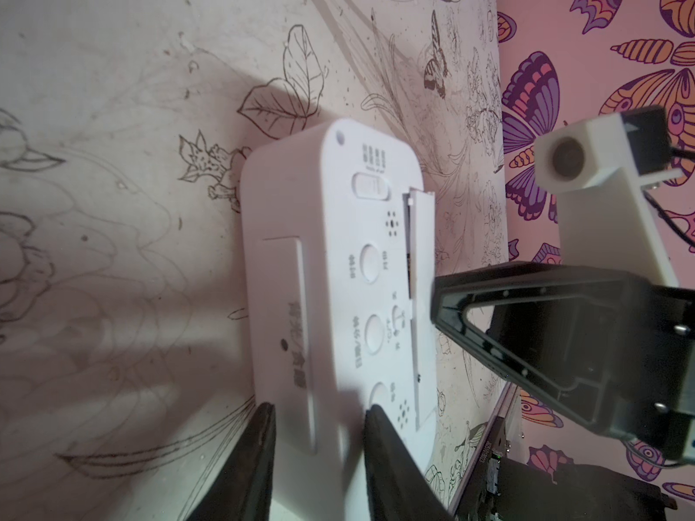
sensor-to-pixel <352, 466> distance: 91 millimeters
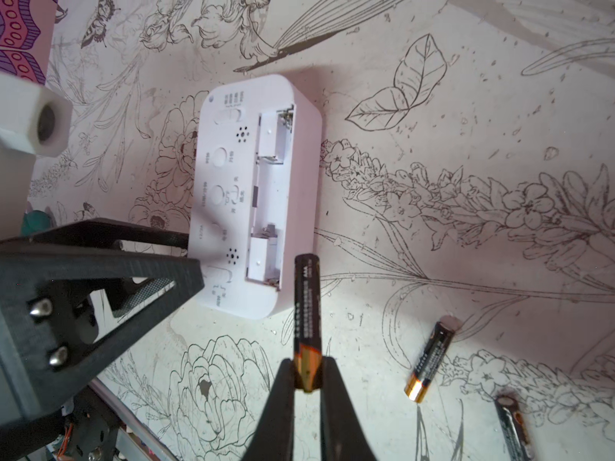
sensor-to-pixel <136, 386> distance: 271 millimeters
